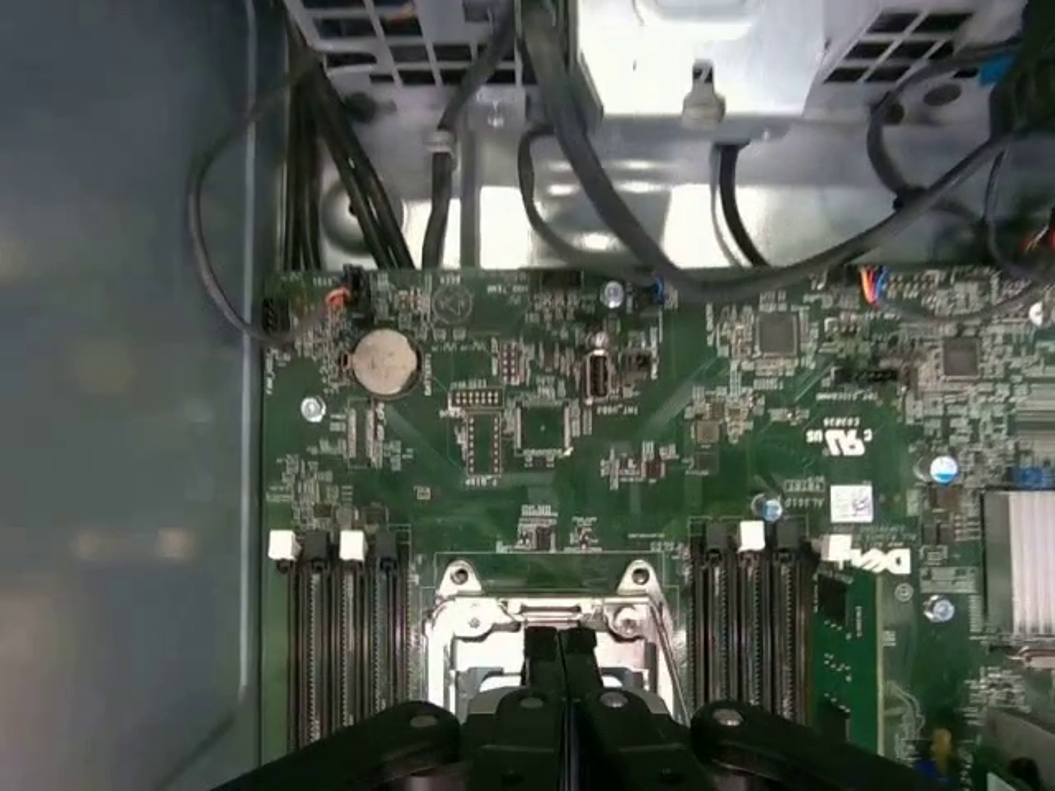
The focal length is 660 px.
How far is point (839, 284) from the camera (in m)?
0.205
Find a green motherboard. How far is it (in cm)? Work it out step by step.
Position in the image: (764, 490)
Opposite edges: (264, 517), (1026, 531)
Apparent span = sqrt((1026 - 264)^2 + (531 - 517)^2) = 762 px
Physical span ≈ 23.0 cm
Distance = focal length * physical span / apparent span = 660 * 23.0 / 762 = 19.9 cm
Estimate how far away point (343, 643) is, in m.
0.201
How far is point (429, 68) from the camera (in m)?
0.205
